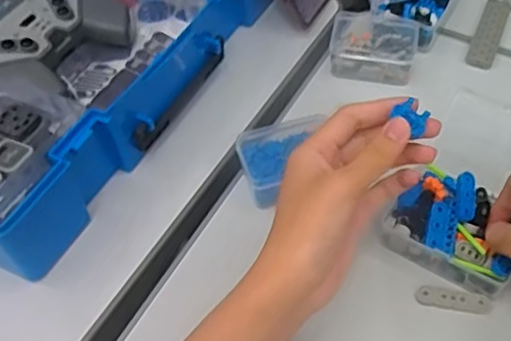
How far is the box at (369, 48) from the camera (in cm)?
52.8
